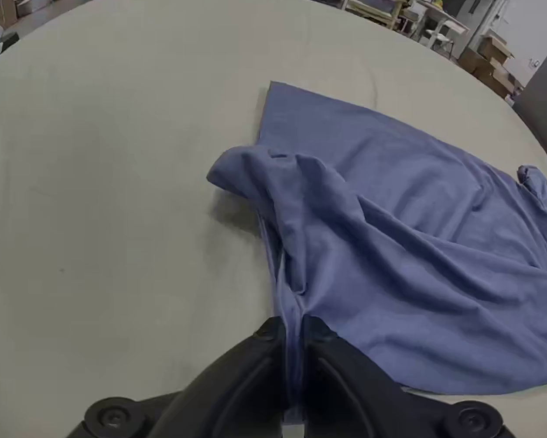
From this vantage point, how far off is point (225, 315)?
155 mm
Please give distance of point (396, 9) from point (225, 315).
2905 mm
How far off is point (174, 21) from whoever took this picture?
402 mm
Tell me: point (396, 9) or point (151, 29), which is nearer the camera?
Point (151, 29)
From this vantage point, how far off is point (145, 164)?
196 mm
